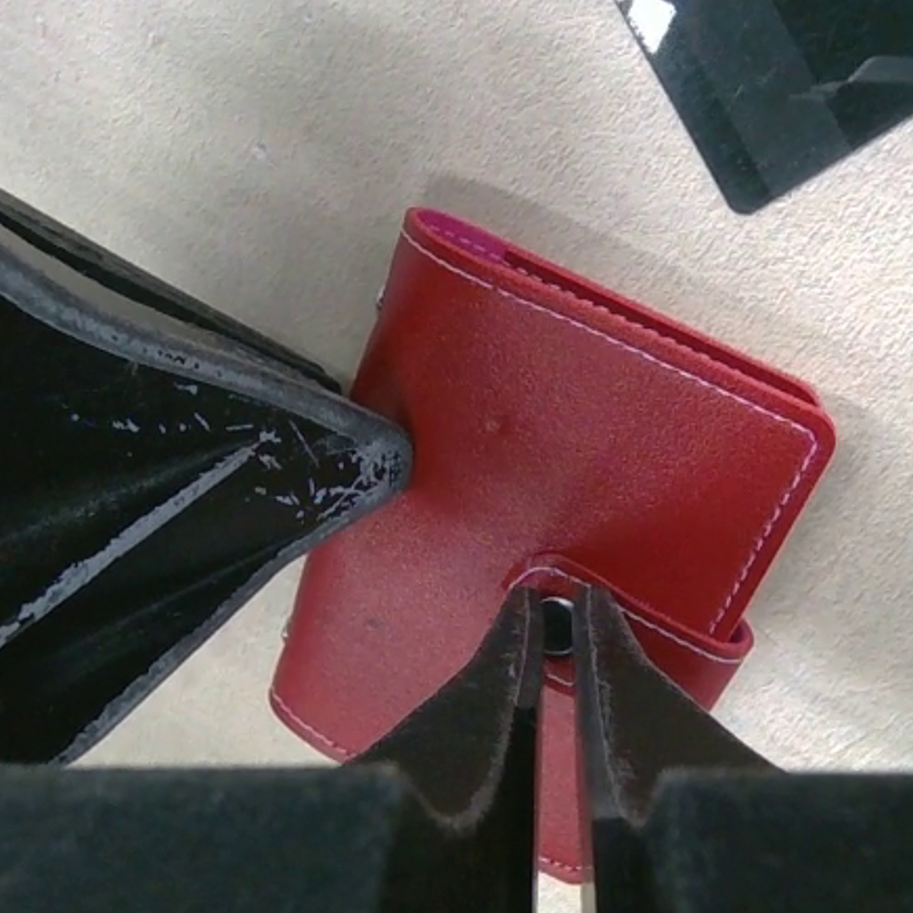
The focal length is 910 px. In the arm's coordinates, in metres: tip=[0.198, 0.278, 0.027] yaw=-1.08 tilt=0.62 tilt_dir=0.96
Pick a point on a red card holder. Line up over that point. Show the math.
Red card holder: at (620, 449)
Going straight down, the gripper lands at: (594, 557)
Gap right in the image ≈ 0.009 m
Gap up in the image ≈ 0.026 m
Image right, in the arm's axes = (cos(yaw), sin(yaw)) = (cos(-1.08), sin(-1.08)) = (0.471, -0.882)
Image up, in the arm's axes = (-sin(yaw), cos(yaw)) = (0.882, 0.471)
Move = gap right × image right + gap up × image up = 0.009 × (0.471, -0.882) + 0.026 × (0.882, 0.471) = (0.027, 0.004) m
Target = tip + move = (0.198, 0.278) + (0.027, 0.004) = (0.225, 0.282) m
Distance to move = √(0.027² + 0.004²) = 0.027 m
Lined up before moving (within 0.02 m)? 0.027 ≥ 0.02, so no
